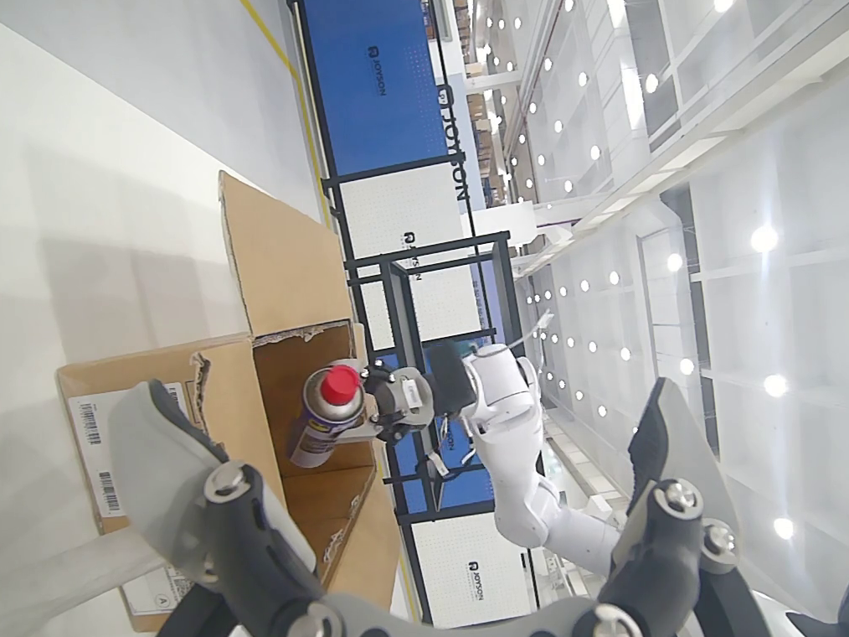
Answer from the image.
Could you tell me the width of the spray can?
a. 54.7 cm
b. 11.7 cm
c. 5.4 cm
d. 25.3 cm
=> c
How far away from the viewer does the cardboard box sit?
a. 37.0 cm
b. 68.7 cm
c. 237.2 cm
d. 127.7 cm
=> a
